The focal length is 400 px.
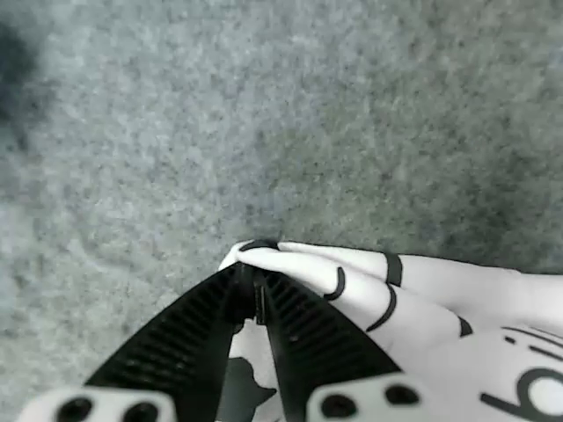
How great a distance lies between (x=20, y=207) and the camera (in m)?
0.12

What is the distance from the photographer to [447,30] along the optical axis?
10.0cm

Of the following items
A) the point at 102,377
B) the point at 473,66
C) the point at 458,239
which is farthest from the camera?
the point at 458,239

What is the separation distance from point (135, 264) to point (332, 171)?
6.9cm

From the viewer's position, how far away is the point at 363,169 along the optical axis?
0.380ft

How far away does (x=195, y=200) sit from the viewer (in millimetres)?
121

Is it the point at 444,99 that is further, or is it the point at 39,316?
the point at 39,316

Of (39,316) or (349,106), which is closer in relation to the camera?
(349,106)

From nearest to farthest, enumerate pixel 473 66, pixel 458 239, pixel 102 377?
pixel 102 377
pixel 473 66
pixel 458 239

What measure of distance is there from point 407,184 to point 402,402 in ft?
0.20

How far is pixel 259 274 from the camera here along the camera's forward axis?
0.391 feet

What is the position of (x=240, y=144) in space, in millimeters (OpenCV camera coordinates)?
(-9, -17, 114)

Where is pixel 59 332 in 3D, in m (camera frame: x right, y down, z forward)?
(-0.072, 0.044, 0.137)

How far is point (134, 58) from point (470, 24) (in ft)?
0.28

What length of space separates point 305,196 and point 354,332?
4.3 centimetres

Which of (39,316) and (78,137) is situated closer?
(78,137)

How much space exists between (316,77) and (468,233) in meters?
0.07

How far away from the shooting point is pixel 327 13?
9.9 centimetres

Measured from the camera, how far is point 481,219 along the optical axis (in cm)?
12.2

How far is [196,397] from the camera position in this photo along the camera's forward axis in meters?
0.08

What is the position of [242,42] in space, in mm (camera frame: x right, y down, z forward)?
(-7, -42, 104)

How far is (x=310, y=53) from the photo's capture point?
104 mm

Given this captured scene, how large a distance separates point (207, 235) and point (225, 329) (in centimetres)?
3.2
